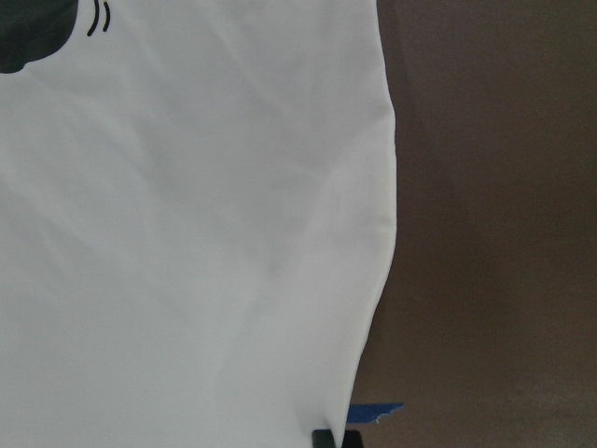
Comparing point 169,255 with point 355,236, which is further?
point 169,255

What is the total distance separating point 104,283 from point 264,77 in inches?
6.01

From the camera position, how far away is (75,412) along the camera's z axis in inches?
10.37

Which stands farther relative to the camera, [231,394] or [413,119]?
[231,394]

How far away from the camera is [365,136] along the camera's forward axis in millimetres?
225

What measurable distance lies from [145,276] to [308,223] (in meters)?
0.101

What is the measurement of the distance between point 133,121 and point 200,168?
0.164 feet

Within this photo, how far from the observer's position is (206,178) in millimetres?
244

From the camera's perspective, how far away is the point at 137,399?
25.5 cm

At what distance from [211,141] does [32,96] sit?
122 millimetres

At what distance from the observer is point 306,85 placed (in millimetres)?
231

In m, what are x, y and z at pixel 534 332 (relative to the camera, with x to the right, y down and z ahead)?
(0.116, 0.054, 0.213)

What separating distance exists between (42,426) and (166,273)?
130mm

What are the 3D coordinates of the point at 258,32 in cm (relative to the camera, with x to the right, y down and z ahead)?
(-2.2, -10.4, 23.6)

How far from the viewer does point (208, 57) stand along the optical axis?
24.2 centimetres

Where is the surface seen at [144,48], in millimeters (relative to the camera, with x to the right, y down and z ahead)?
(-90, -101, 250)

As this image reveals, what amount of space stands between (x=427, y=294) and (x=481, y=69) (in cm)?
11.6

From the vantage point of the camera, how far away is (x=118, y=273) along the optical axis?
256mm

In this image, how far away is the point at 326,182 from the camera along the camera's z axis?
23.1cm

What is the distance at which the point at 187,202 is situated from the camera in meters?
0.247

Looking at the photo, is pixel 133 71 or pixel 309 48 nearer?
pixel 309 48
